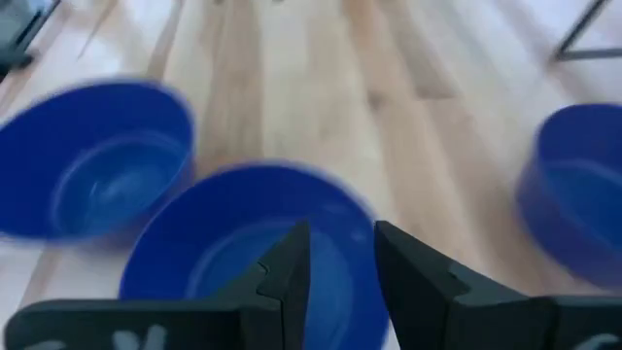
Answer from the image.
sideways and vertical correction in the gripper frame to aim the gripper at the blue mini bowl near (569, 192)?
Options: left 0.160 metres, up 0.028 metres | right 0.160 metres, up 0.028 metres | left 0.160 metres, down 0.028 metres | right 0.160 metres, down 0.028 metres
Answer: right 0.160 metres, down 0.028 metres
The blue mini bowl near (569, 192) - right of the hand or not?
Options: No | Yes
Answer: Yes
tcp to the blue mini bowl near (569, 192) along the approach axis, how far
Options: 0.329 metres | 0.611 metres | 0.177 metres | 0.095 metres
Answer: 0.095 metres
